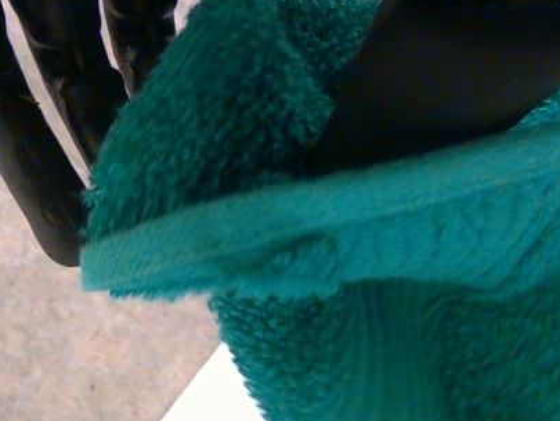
**Looking at this photo, what's the depth of the spot at pixel column 35, row 392?**
24.3 inches

**Report the point-to-point distance between the spot at pixel column 7, row 369 and the spot at pixel column 226, row 374.**
10.4 inches

**How far away from the viewer does the spot at pixel column 100, row 328 sit?**
26.0 inches

**How far away from the viewer does the spot at pixel column 226, row 374 sit?**
25.5 inches

**What's the z-distance of the spot at pixel column 7, row 369 from the camera?**
23.8 inches

**How far away from the viewer does the spot at pixel column 125, row 345 sit?**
26.5 inches

**Estimate how far from the lens the spot at pixel column 202, row 363 is.**
28.3 inches

**For this image, determine the depth of the spot at pixel column 82, row 298.**
25.7 inches

